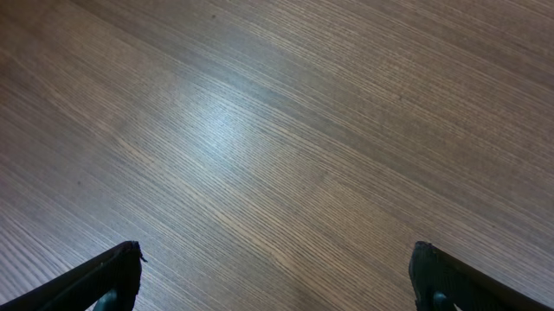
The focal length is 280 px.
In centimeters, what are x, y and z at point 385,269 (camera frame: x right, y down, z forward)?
(9.9, 10.4, 25.7)

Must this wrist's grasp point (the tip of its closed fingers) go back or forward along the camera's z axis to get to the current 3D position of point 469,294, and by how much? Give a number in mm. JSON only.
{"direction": "back", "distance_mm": 29}

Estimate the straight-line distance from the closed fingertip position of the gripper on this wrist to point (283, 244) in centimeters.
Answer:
17.9

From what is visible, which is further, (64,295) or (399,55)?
(399,55)

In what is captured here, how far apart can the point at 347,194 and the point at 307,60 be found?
0.143 meters

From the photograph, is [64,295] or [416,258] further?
[416,258]

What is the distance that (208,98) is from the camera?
11.61 inches

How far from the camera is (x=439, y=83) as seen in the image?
0.911 ft

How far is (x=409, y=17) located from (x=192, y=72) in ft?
0.772

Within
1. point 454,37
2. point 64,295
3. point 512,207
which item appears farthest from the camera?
point 454,37

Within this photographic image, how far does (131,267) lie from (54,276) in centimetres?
27.6

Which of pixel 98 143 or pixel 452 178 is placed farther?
pixel 98 143

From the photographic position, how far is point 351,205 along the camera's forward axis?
0.268m

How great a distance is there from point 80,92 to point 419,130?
362 mm

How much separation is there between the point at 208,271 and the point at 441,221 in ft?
0.739

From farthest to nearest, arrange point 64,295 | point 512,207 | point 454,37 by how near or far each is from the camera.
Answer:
point 454,37 > point 512,207 > point 64,295

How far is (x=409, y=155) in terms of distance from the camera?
27.0 cm

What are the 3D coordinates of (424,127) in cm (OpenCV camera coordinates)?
(14.3, -2.8, 27.3)

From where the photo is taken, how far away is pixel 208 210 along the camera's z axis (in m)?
0.278

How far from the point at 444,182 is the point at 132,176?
1.011 feet

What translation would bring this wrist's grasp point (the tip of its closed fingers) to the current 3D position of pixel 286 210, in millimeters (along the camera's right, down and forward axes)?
(9, 19, 177)

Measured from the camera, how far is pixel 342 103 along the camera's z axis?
28.3 centimetres

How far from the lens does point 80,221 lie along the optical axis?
0.941 ft

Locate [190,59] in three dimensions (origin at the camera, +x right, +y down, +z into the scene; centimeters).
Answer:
(-9.5, -10.5, 30.3)

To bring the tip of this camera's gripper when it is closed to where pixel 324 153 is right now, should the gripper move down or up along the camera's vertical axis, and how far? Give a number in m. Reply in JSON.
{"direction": "up", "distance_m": 0.037}

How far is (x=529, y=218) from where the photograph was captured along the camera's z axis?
0.830 ft

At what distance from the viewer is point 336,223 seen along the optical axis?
0.266m
